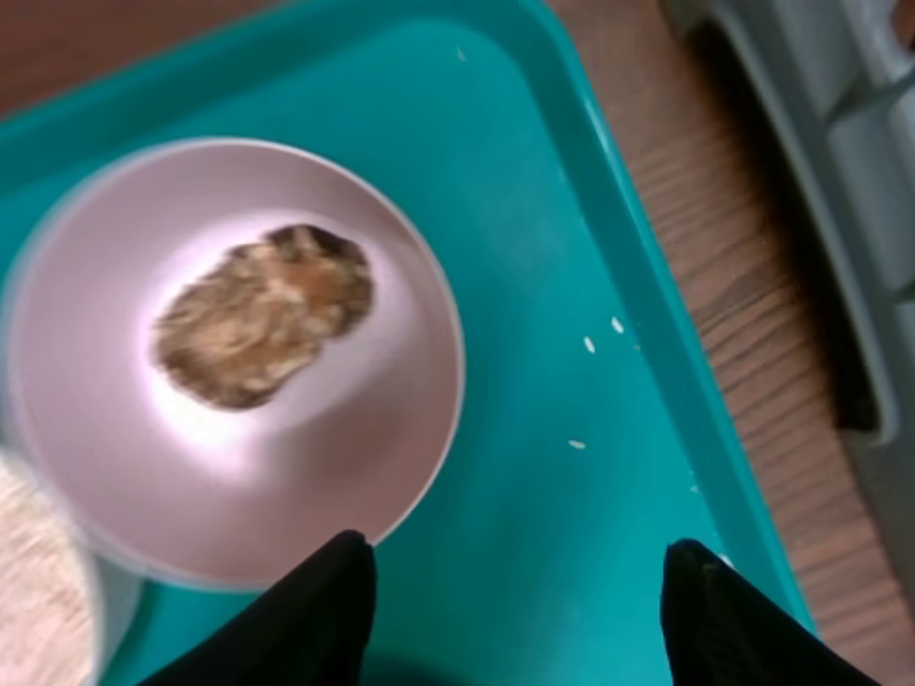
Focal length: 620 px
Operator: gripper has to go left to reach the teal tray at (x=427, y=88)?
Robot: yes
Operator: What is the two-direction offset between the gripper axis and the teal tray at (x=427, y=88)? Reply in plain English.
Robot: To center the teal tray at (x=427, y=88) on the tool axis, the gripper moves 1.2 in left and 2.3 in up.
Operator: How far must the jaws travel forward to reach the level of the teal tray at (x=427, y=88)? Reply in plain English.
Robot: Along where the gripper points, the separation between its tips and the teal tray at (x=427, y=88) is 6.0 in.
